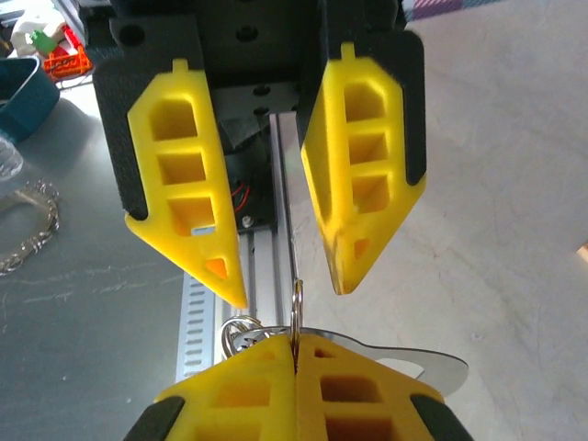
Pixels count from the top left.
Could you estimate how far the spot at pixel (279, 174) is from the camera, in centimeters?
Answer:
about 48.7 centimeters
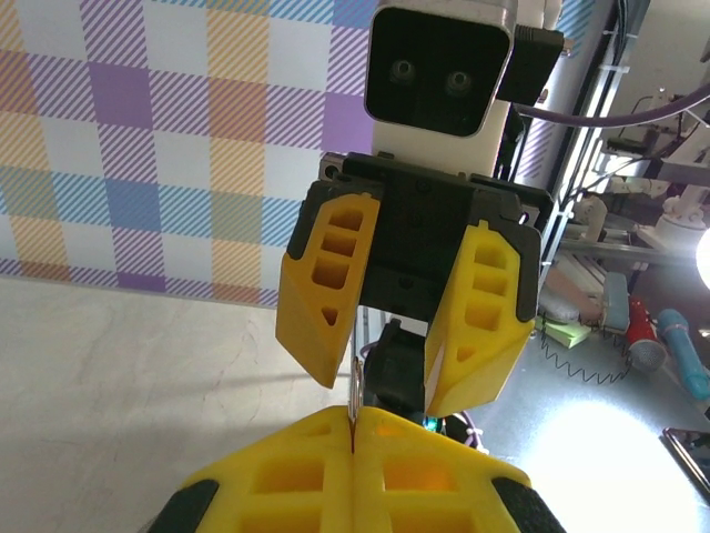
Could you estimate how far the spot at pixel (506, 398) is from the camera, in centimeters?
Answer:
about 60.3 centimeters
